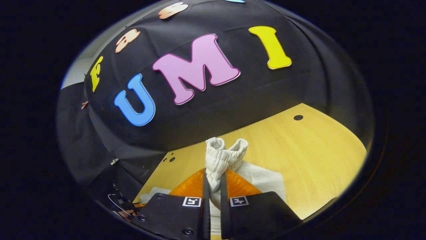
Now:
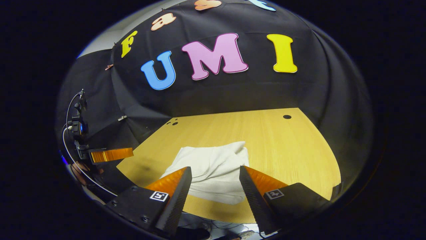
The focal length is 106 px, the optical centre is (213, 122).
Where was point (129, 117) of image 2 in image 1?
[121, 159]
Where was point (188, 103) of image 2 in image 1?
[179, 133]
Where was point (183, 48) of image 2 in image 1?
[154, 67]
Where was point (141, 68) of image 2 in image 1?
[115, 103]
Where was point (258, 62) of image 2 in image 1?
[249, 62]
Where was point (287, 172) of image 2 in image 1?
[329, 181]
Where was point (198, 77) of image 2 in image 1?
[182, 100]
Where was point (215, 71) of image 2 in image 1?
[201, 87]
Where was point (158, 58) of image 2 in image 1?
[129, 85]
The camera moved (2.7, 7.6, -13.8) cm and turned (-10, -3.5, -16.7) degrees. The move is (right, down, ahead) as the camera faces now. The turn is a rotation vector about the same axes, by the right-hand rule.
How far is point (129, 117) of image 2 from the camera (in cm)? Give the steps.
Match in image 1: (121, 159)
Lens distortion: too large to triangulate
Depth by eye ≈ 82.9 cm
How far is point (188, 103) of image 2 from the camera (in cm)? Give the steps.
Match in image 1: (179, 133)
Lens distortion: small
With the camera's turn undone = (179, 133) rotated by (10, 3.5, 16.7) degrees = (187, 105)
Parallax in y = 105 - 103 = 2 px, too small to triangulate
Depth by eye ≈ 79.3 cm
